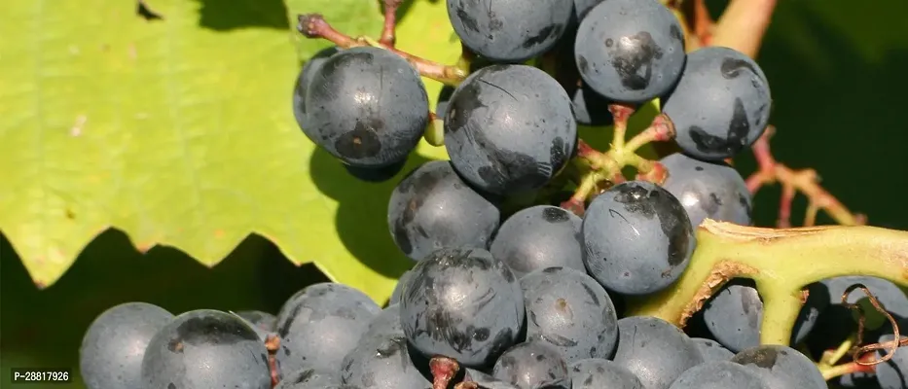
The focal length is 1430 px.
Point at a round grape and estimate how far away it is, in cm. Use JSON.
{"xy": [509, 128], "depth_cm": 15.9}
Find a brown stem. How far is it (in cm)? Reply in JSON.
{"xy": [345, 41], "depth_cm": 17.1}
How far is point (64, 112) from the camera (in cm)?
20.7
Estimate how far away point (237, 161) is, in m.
0.206
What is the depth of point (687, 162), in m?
0.176
